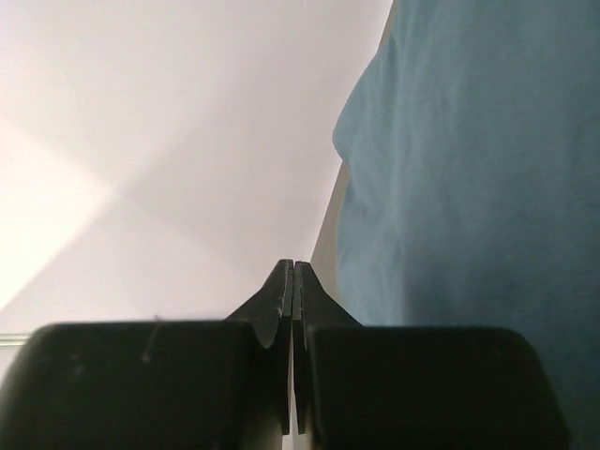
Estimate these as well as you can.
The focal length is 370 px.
[request] Which is closer to where the photo was taken from, the point at (410, 290) or the point at (164, 306)?
A. the point at (410, 290)
B. the point at (164, 306)
[reply] A
[request] How far is the point at (467, 24) from where the picture was taken?
A. 11.2cm
B. 23.7cm
[reply] A
[request] Of the point at (49, 224) and the point at (77, 427), is the latter farther from the camera?
A. No
B. Yes
[reply] A
[request] The point at (352, 211) and the point at (91, 202): how much farther off is the second one?
A. 63.0cm
B. 42.2cm
[reply] B
